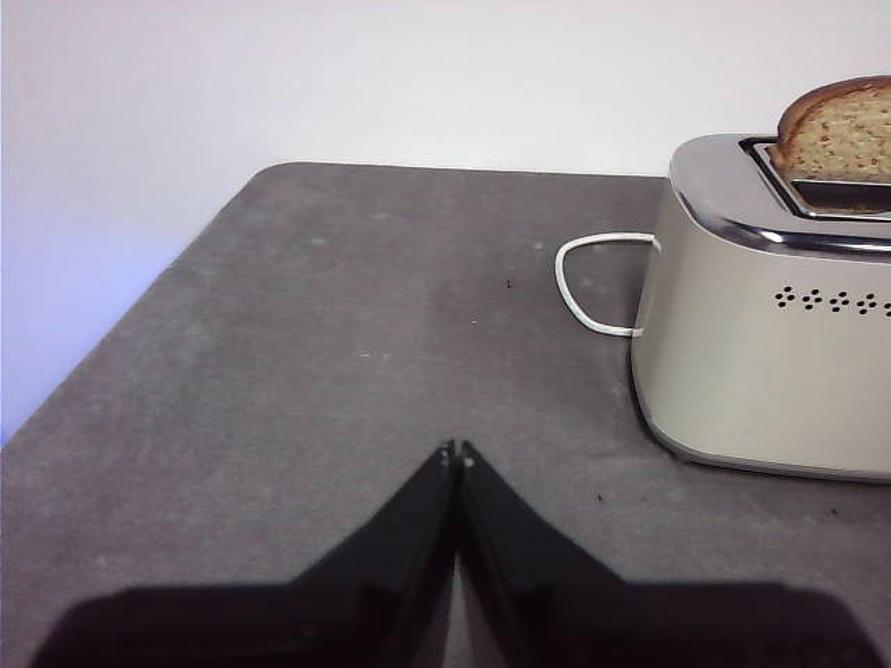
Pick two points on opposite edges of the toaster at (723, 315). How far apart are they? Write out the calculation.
True size ~ 21.6 cm
Opposite edges: (723, 135), (723, 465)
Apparent size = 465 - 135 = 330 px
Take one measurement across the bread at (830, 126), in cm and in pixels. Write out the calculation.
True size ~ 5.6 cm
Opposite edges: (830, 85), (830, 178)
Apparent size = 178 - 85 = 93 px
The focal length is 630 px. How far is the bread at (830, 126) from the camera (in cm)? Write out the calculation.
Depth = focal length * true size / apparent size = 630 * 5.6 / 93 = 37.9 cm
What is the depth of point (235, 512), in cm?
40.4
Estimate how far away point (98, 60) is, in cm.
80.0
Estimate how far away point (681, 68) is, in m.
0.756
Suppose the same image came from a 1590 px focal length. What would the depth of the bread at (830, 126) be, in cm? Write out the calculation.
Depth = focal length * true size / apparent size = 1590 * 5.6 / 93 = 95.7 cm
